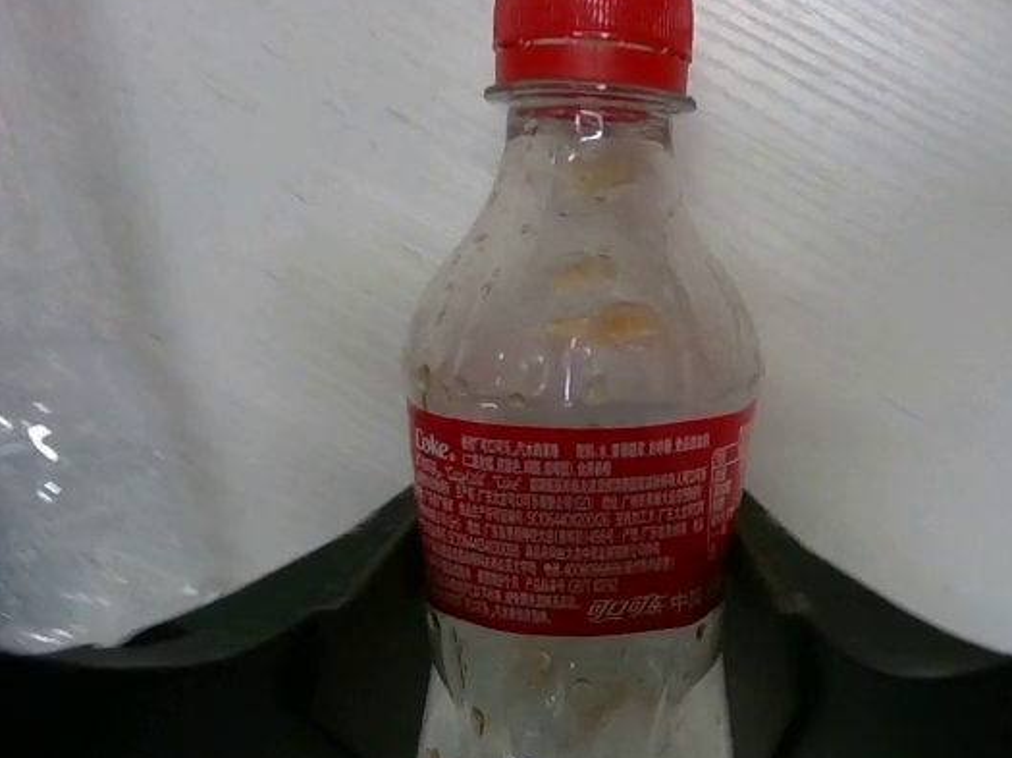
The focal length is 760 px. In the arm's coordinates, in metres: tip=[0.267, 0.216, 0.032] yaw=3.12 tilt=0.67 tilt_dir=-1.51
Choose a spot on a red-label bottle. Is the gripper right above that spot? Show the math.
Red-label bottle: pixel (577, 431)
Spot straight below the gripper: (583, 506)
Error right in the image ≈ 0.003 m
Error up in the image ≈ 0.024 m
Image right, in the arm's axes = (cos(yaw), sin(yaw)) = (cos(3.12), sin(3.12)) = (-1.000, 0.022)
Image up, in the arm's axes = (-sin(yaw), cos(yaw)) = (-0.022, -1.000)
Move = error right × image right + error up × image up = 0.003 × (-1.000, 0.022) + 0.024 × (-0.022, -1.000) = (-0.004, -0.024) m
New position = tip + move = (0.267, 0.216) + (-0.004, -0.024) = (0.263, 0.192) m
Length of the move = √((-0.004)² + (-0.024)²) = 0.024 m
Lined up (within 0.02 m)? 0.024 ≥ 0.02, so no
